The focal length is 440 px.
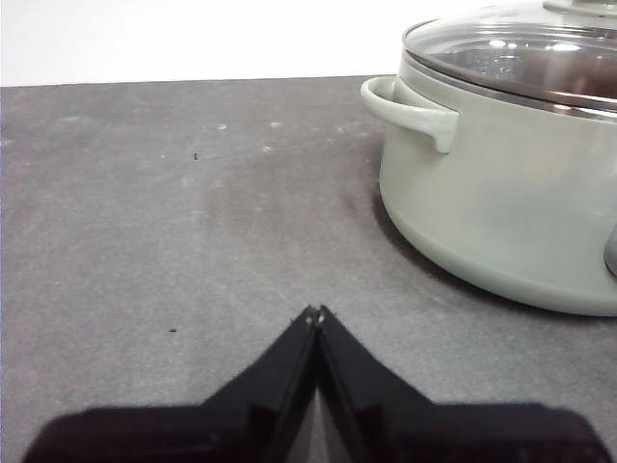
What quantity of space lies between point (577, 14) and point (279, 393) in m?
0.294

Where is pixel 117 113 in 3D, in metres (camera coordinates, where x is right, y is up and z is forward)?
(-0.257, 0.154, 0.570)

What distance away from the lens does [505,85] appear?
221 mm

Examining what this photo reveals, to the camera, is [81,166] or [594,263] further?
[81,166]

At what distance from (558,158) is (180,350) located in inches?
8.90

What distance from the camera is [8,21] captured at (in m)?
0.607

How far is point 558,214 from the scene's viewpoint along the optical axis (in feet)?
0.747

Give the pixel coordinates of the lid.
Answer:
(511, 54)

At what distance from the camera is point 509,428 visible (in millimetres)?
53

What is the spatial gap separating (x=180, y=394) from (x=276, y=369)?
16.3 cm

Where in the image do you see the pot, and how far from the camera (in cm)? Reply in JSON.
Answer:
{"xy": [501, 183], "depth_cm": 23.5}

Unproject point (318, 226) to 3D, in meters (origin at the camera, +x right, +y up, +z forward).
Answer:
(0.003, 0.005, 0.363)

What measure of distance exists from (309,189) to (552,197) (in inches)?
9.03

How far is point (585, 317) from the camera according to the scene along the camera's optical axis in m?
0.281

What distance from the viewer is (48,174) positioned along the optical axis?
0.427 m

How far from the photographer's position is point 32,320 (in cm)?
27.0

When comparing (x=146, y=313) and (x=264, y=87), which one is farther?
(x=264, y=87)

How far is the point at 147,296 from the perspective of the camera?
0.289m
